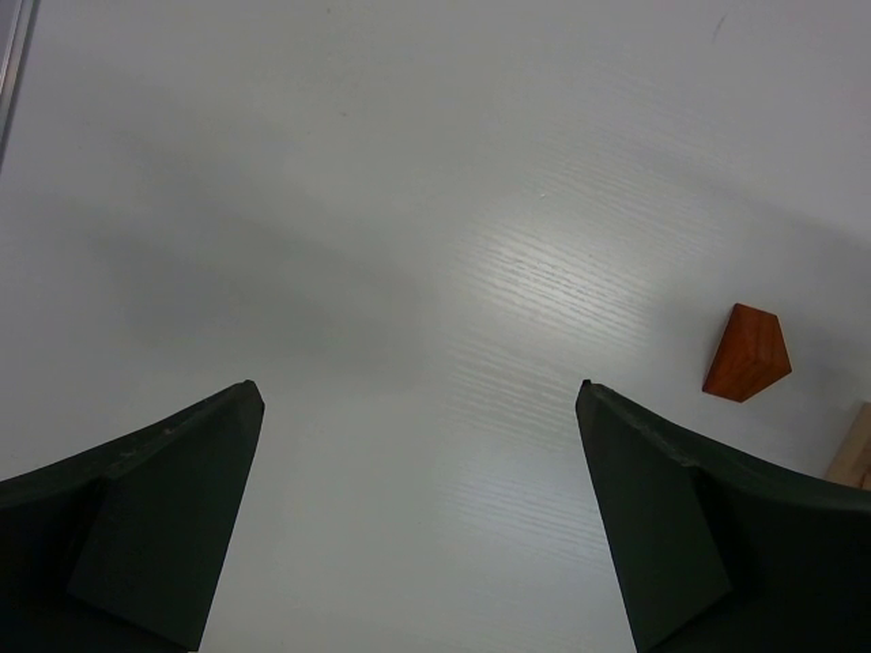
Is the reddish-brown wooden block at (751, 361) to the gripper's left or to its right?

My answer: right.

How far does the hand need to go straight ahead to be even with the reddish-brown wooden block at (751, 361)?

9.7 cm along the approach axis.

